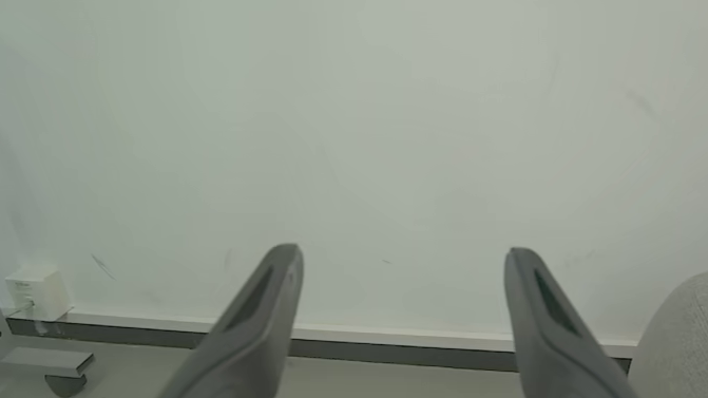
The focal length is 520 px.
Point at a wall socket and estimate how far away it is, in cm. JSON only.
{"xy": [38, 291], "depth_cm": 95.1}
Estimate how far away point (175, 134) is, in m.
0.797
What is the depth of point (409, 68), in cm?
68.1
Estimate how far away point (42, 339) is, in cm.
101.5
